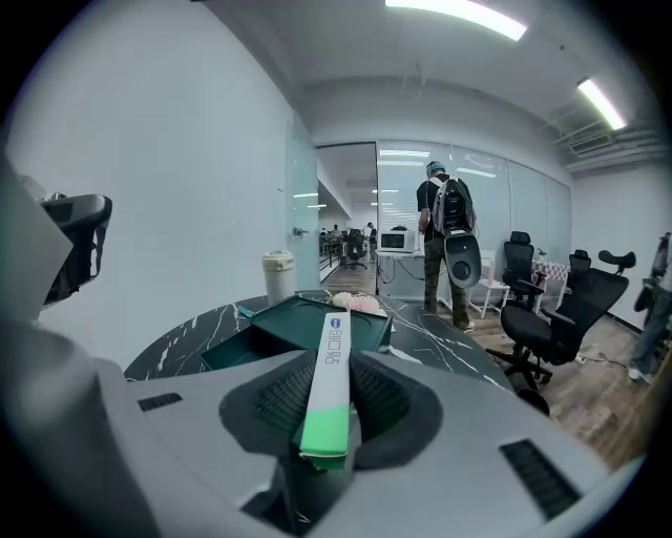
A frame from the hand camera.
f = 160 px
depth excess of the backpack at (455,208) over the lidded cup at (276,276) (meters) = 0.64
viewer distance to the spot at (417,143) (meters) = 1.71
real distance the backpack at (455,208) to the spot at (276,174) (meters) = 1.56
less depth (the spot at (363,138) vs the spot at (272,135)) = spot at (272,135)
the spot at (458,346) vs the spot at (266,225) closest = spot at (458,346)
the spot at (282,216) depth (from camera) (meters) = 1.45
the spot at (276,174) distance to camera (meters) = 1.27
